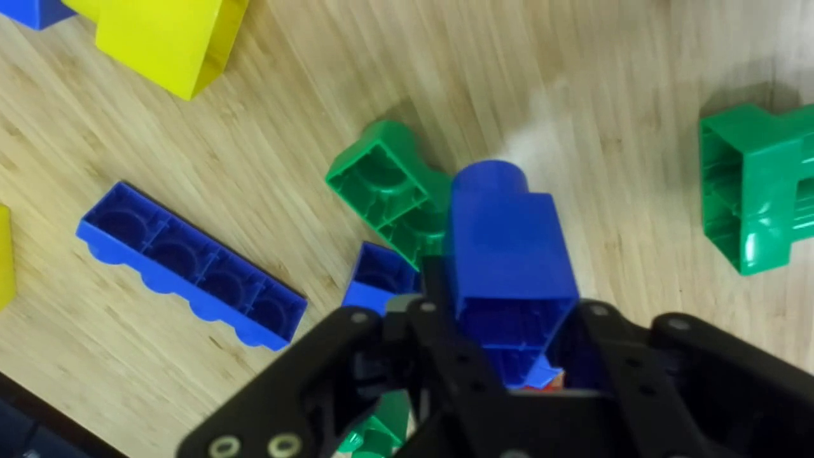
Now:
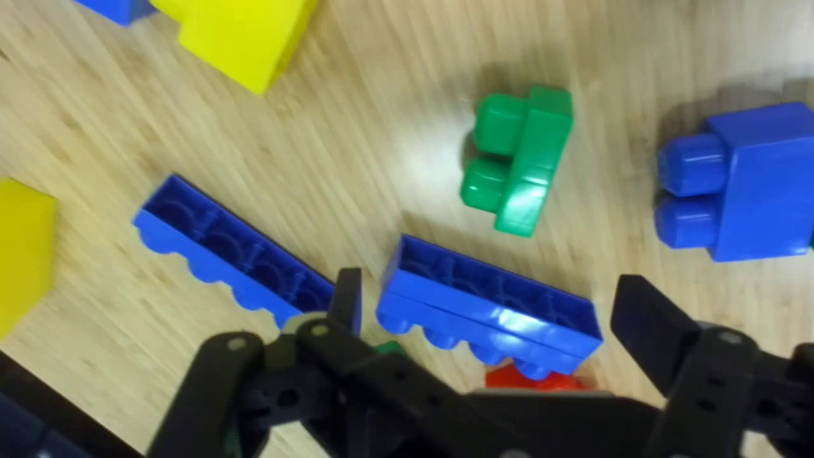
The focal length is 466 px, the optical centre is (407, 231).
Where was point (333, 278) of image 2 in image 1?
[295, 287]
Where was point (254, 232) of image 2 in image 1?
[210, 240]
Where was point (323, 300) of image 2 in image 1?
[288, 308]
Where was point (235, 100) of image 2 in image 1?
[175, 102]
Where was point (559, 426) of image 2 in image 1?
on the gripper
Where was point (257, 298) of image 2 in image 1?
[212, 310]
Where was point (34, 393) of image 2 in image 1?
[23, 394]
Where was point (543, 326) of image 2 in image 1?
hidden
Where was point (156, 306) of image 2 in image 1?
[123, 314]
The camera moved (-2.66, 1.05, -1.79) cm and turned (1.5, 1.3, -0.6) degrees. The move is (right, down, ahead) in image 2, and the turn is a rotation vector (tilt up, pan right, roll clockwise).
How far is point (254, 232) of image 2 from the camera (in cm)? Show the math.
In image 1: (210, 240)
Lens distortion: small
Without the rotation = (210, 240) rotated by (-1.5, -1.3, 0.6) degrees = (197, 250)
Disparity in x = 197 - 254 = -57 px
Pixels from centre = 197 - 407 = -210 px
Depth = (focal length * move right - pixels from centre * move ahead) / disparity = (466 * (-2.66) - (-210) * (-1.79)) / (-57) = (-1239.56 - 375.9) / (-57) = -1615.46 / (-57) = 28.3 cm
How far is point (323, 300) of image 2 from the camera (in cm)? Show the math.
In image 1: (288, 308)
Lens distortion: small
Without the rotation = (288, 308) rotated by (-1.5, -1.3, 0.6) degrees = (275, 320)
Disparity in x = 275 - 323 = -48 px
Pixels from centre = 275 - 407 = -132 px
Depth = (focal length * move right - pixels from centre * move ahead) / disparity = (466 * (-2.66) - (-132) * (-1.79)) / (-48) = (-1239.56 - 236.28) / (-48) = -1475.84 / (-48) = 30.7 cm
